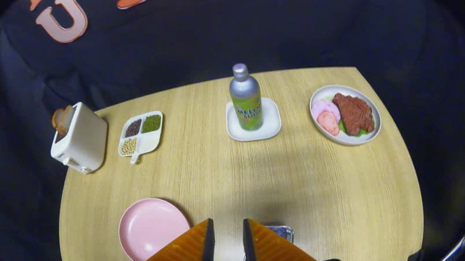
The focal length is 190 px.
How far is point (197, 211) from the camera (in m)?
0.385
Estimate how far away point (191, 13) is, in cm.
42.1
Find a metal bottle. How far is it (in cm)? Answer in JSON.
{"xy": [246, 97], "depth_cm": 34.6}
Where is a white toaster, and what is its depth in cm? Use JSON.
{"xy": [80, 138], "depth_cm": 43.3}
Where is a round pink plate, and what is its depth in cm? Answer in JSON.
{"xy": [150, 226], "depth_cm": 37.8}
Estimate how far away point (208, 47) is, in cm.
55.6
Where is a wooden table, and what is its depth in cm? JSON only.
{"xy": [257, 179], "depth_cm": 39.5}
